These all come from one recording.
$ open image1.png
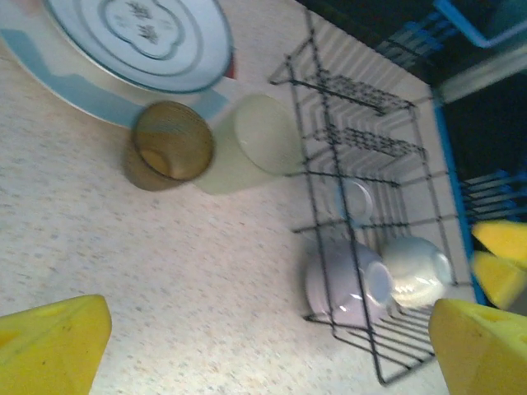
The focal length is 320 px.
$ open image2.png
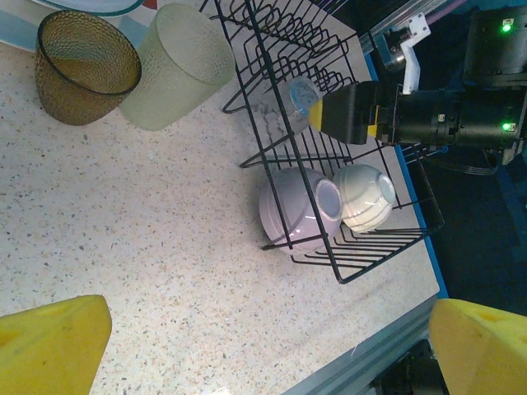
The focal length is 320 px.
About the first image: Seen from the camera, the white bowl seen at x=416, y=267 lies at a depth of 18 in.
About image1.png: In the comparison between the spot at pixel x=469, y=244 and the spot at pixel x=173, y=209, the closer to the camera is the spot at pixel x=173, y=209.
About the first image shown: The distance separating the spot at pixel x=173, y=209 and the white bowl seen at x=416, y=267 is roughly 14 in.
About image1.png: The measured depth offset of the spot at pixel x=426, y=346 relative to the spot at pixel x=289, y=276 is 5 in.
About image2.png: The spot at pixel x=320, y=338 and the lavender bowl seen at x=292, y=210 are 8 in apart.
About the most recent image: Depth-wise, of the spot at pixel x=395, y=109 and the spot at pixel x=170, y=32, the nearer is the spot at pixel x=170, y=32.
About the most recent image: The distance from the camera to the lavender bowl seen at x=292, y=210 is 14 in.
